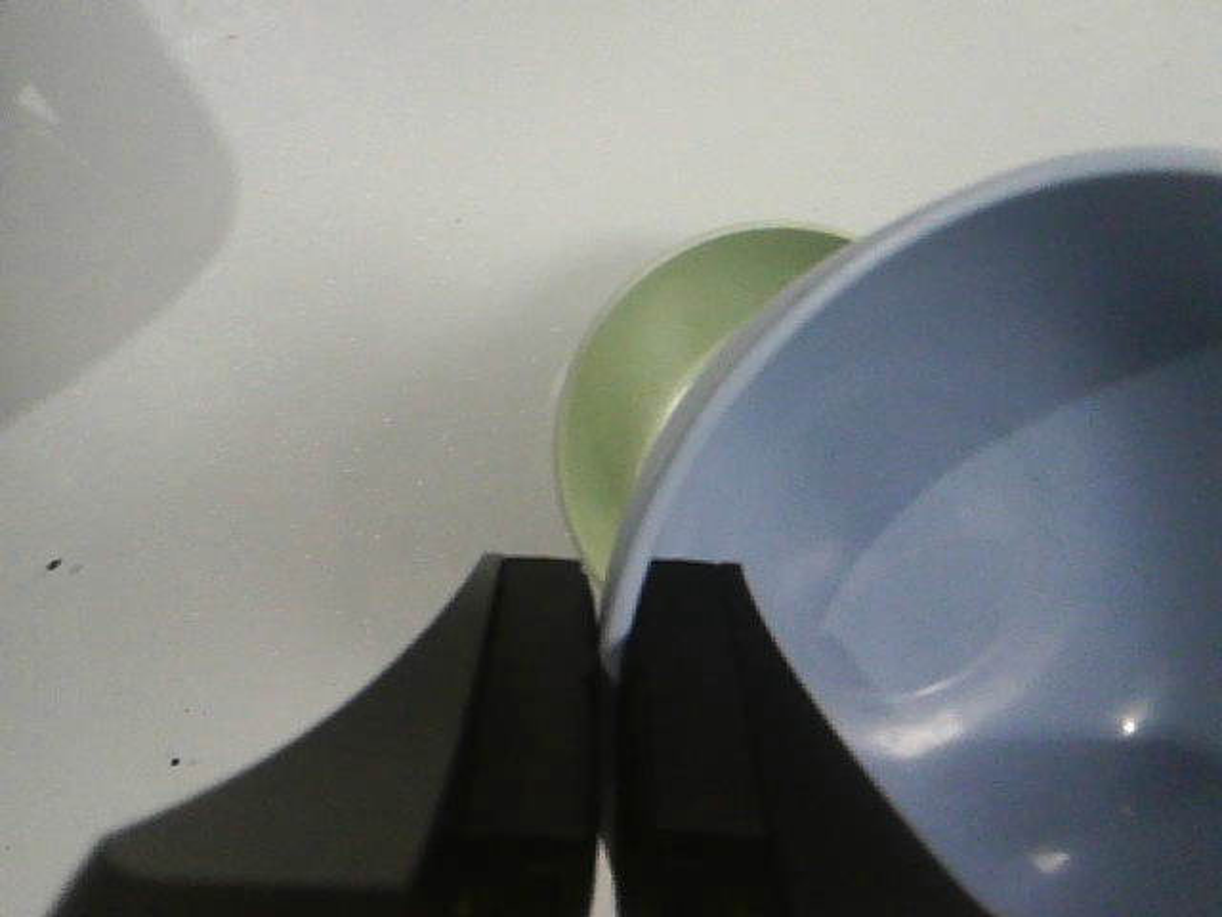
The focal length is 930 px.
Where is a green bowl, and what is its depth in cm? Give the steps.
Position in the image: (680, 310)
Edges: (562, 502), (763, 226)
Size in pixels = sqrt((763 - 562)^2 + (502 - 226)^2) = 341 px
Physical size: about 10.1 cm
Depth = focal length * physical size / size in pixels = 930 * 10.1 / 341 = 27.5 cm
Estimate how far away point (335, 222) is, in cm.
32.5
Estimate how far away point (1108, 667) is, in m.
0.17
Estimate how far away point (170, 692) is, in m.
0.31
